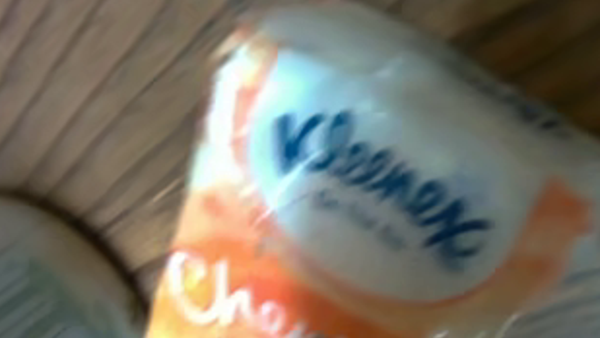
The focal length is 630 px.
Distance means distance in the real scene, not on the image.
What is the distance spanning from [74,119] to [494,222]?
3.73 inches

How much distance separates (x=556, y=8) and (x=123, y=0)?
0.075 metres

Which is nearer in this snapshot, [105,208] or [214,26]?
[214,26]

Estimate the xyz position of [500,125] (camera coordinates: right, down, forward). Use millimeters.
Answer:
(26, -6, 78)

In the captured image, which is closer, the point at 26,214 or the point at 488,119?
the point at 488,119

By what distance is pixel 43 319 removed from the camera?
133 millimetres

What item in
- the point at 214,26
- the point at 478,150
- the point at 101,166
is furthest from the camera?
the point at 101,166

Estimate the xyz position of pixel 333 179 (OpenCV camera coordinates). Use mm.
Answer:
(4, 1, 80)

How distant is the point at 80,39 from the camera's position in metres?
0.127

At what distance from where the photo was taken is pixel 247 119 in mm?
84

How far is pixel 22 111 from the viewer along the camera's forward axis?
14.4cm

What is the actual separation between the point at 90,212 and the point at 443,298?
96mm

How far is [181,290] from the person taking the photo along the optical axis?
10.3cm

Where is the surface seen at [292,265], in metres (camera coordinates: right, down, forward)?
(-0.001, 0.013, 0.087)

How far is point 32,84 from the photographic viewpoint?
0.455 feet

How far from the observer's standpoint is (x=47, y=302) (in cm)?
13.6

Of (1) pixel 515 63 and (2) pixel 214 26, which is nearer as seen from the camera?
(1) pixel 515 63

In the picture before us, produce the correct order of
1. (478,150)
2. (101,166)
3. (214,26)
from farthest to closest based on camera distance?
(101,166)
(214,26)
(478,150)

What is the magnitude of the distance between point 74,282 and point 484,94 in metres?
0.099

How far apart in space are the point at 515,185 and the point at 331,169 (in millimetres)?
23

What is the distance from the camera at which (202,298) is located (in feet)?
0.328

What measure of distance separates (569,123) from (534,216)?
0.020 metres

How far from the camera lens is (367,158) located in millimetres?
77
